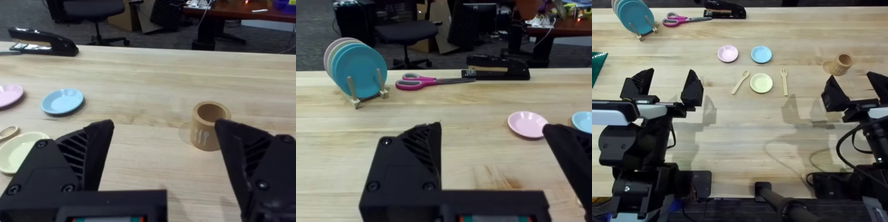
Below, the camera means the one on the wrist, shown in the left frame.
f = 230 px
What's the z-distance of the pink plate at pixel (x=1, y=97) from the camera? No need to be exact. 46 centimeters, roughly.
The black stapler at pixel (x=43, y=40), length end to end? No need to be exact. 16 centimeters.
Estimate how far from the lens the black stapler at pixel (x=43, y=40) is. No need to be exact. It's about 60 centimeters away.
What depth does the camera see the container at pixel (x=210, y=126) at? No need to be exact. About 33 centimeters from the camera.
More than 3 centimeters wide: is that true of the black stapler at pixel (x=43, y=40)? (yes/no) yes
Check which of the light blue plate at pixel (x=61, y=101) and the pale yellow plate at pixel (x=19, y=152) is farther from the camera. The light blue plate.
